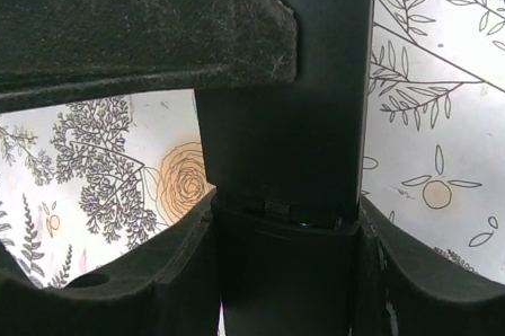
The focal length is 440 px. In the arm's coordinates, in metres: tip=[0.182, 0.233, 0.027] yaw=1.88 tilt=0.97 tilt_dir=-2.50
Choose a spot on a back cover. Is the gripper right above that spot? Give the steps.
Back cover: pixel (284, 289)
Spot straight below the gripper: (306, 195)
Offset right in the picture ≈ 0.013 m, ignoring height (the point only appears left of the landing spot because of the viewpoint)
Offset up in the picture ≈ -0.021 m
Picture right, in the arm's axes = (cos(yaw), sin(yaw)) = (cos(1.88), sin(1.88)) = (-0.304, 0.953)
Picture up, in the arm's axes = (-sin(yaw), cos(yaw)) = (-0.953, -0.304)
Move = offset right × picture right + offset up × picture up = 0.013 × (-0.304, 0.953) + (-0.021) × (-0.953, -0.304) = (0.016, 0.019) m
Target = tip + move = (0.182, 0.233) + (0.016, 0.019) = (0.198, 0.252) m
Length of the move = √(0.016² + 0.019²) = 0.025 m
Lined up (within 0.02 m)? 0.025 ≥ 0.02, so no
